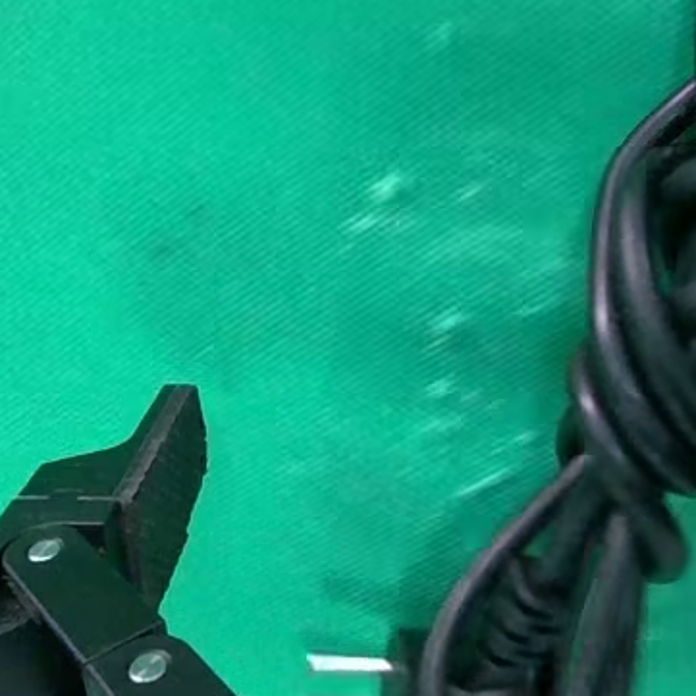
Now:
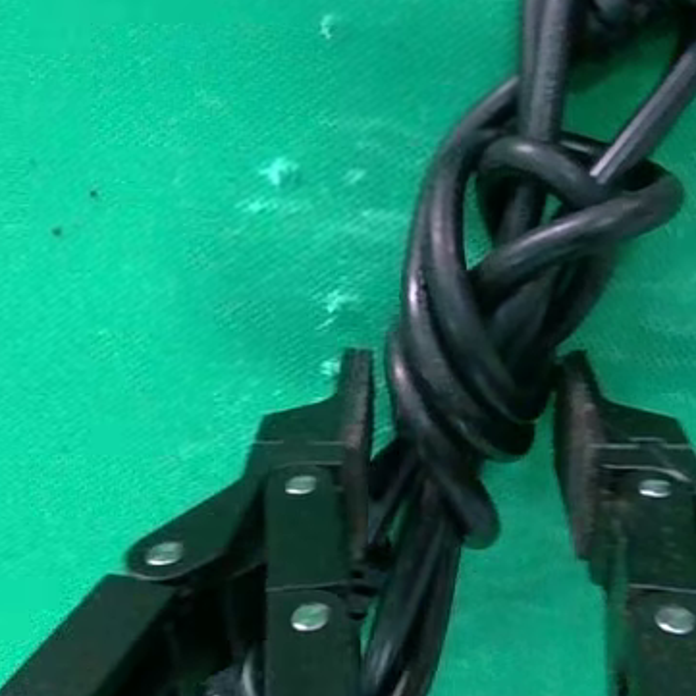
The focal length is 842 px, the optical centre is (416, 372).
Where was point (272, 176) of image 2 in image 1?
[382, 192]
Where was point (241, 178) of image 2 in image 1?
[349, 194]
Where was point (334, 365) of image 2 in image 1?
[443, 387]
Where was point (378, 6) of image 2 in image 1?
[496, 13]
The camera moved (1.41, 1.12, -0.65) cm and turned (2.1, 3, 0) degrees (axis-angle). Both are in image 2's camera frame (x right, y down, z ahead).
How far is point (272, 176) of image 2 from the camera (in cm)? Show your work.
Same point in image 1: (382, 192)
Lens distortion: small
With the camera's turn undone = (382, 192) rotated by (-2.1, -3, 0) degrees = (338, 223)
Parallax in x = 338 - 272 = 66 px
Pixels from centre = 338 - 416 = -78 px
Depth = (focal length · move right - pixels from centre · move ahead) / parallax = (842 · 1.41 - (-78) · (-0.65)) / 66 = (1187.22 - 50.7) / 66 = 1136.52 / 66 = 17.2 cm
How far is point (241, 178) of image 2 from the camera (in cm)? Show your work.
Same point in image 1: (349, 194)
Lens distortion: small
With the camera's turn undone = (349, 194) rotated by (-2.1, -3, 0) degrees = (305, 225)
Parallax in x = 305 - 241 = 64 px
Pixels from centre = 305 - 416 = -111 px
Depth = (focal length · move right - pixels from centre · move ahead) / parallax = (842 · 1.41 - (-111) · (-0.65)) / 64 = (1187.22 - 72.15) / 64 = 1115.07 / 64 = 17.4 cm
